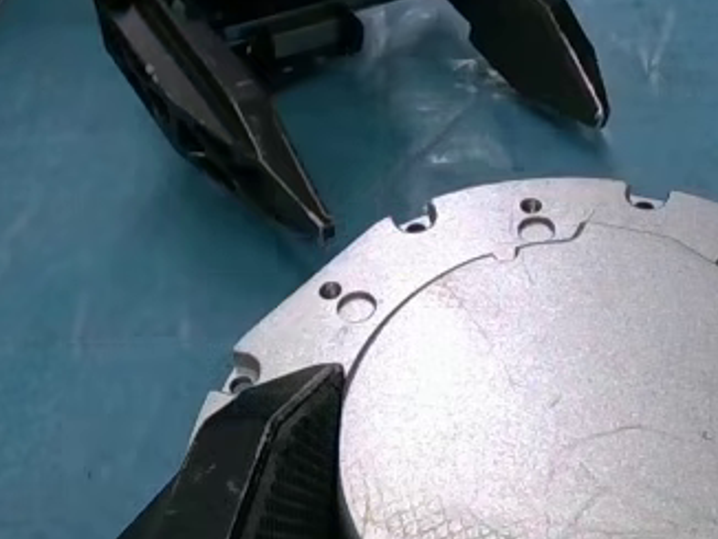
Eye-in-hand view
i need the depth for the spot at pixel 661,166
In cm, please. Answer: 21.1
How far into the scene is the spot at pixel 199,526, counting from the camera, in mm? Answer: 71
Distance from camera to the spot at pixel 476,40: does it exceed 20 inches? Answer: No.
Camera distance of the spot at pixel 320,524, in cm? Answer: 8.8
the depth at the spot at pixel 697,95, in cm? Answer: 23.2
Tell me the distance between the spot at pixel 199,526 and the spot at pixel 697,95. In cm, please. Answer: 20.5
